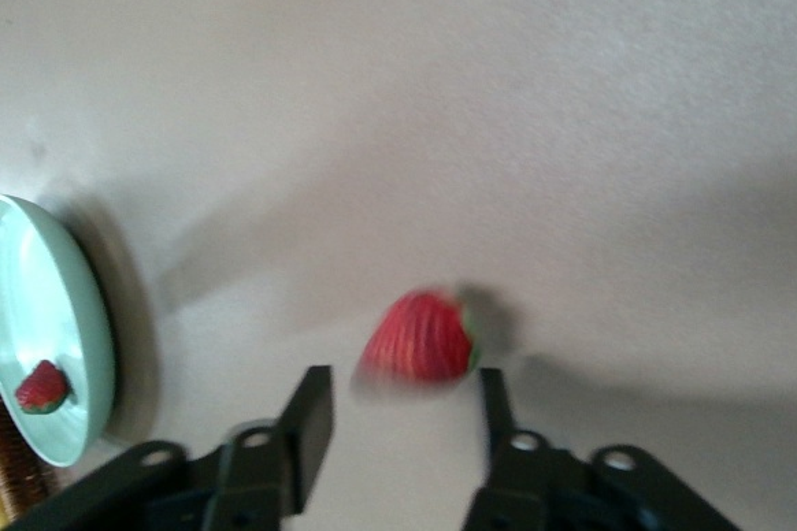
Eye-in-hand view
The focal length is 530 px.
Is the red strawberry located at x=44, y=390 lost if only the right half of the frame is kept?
yes
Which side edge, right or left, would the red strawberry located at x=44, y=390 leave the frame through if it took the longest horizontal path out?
right
